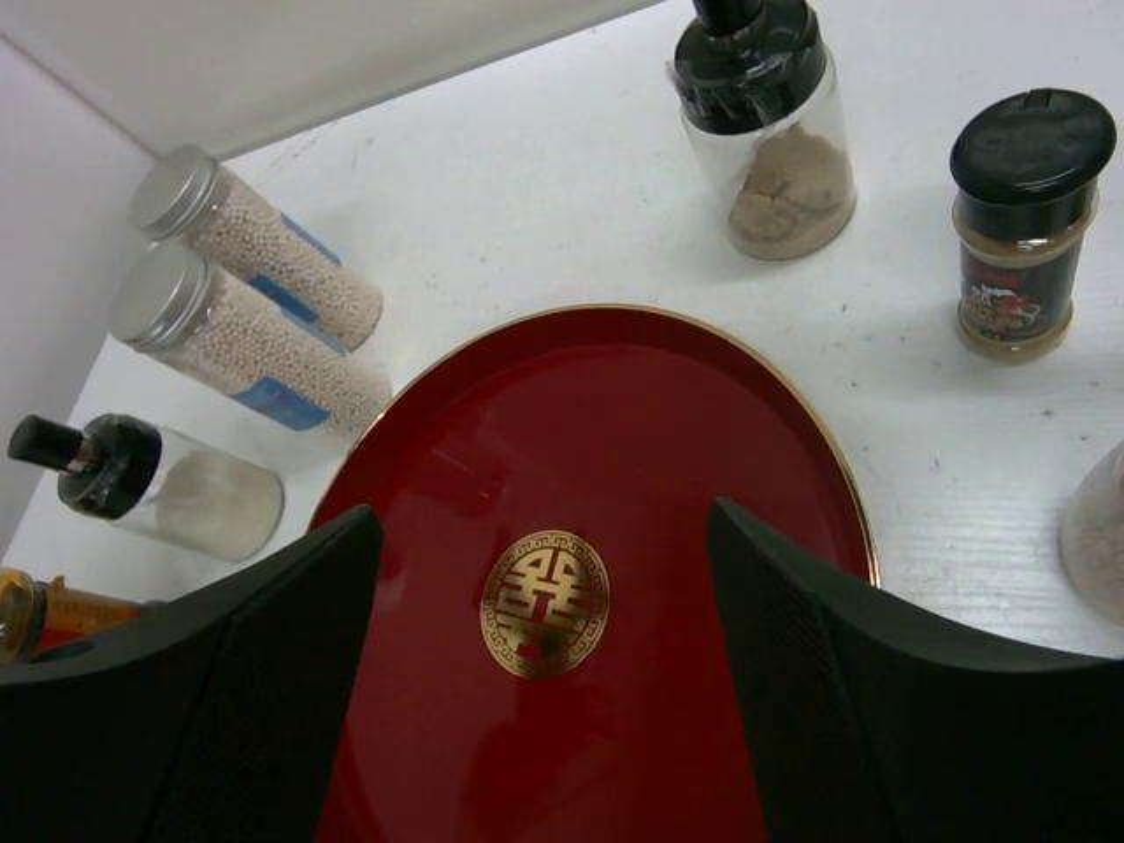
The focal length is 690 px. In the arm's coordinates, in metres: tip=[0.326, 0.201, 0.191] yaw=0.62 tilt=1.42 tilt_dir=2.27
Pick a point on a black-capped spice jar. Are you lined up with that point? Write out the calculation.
Black-capped spice jar: pixel (1031, 153)
Spot straight below the gripper: (753, 657)
Gap right in the image ≈ 0.128 m
Gap up in the image ≈ 0.110 m
Image right, in the arm's axes = (cos(yaw), sin(yaw)) = (cos(0.62), sin(0.62)) = (0.814, 0.581)
Image up, in the arm's axes = (-sin(yaw), cos(yaw)) = (-0.581, 0.814)
Move = gap right × image right + gap up × image up = 0.128 × (0.814, 0.581) + 0.110 × (-0.581, 0.814) = (0.040, 0.164) m
Goal = tip + move = (0.326, 0.201) + (0.040, 0.164) = (0.366, 0.365) m
Distance to move = √(0.040² + 0.164²) = 0.169 m
Lined up (within 0.02 m)? 0.169 ≥ 0.02, so no
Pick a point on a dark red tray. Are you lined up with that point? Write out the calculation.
Dark red tray: pixel (545, 698)
Spot straight below the gripper: (753, 657)
Gap right in the image ≈ -0.096 m
Gap up in the image ≈ -0.007 m
Image right, in the arm's axes = (cos(yaw), sin(yaw)) = (cos(0.62), sin(0.62)) = (0.814, 0.581)
Image up, in the arm's axes = (-sin(yaw), cos(yaw)) = (-0.581, 0.814)
Move = gap right × image right + gap up × image up = -0.096 × (0.814, 0.581) + (-0.007) × (-0.581, 0.814) = (-0.074, -0.061) m
Goal = tip + move = (0.326, 0.201) + (-0.074, -0.061) = (0.252, 0.140) m
Distance to move = √((-0.074)² + (-0.061)²) = 0.096 m
Lined up (within 0.02 m)? 0.096 ≥ 0.02, so no
